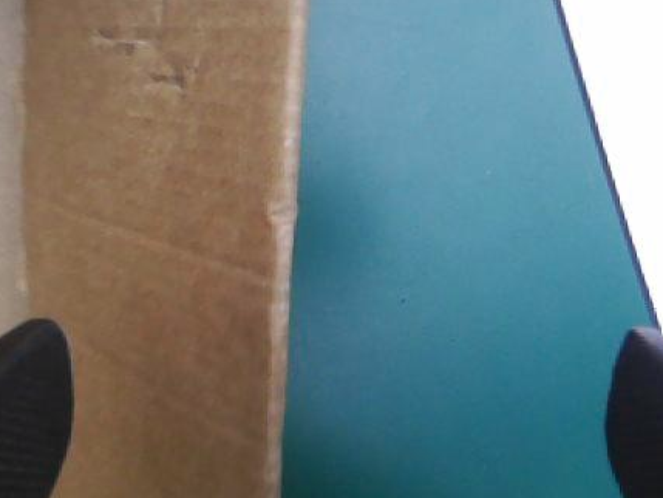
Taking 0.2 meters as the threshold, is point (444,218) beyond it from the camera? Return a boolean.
True
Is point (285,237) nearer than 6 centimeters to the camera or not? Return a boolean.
False
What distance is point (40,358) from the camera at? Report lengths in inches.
About 4.4 inches
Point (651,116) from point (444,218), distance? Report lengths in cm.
About 8.1 centimeters
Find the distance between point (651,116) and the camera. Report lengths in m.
About 0.257 meters
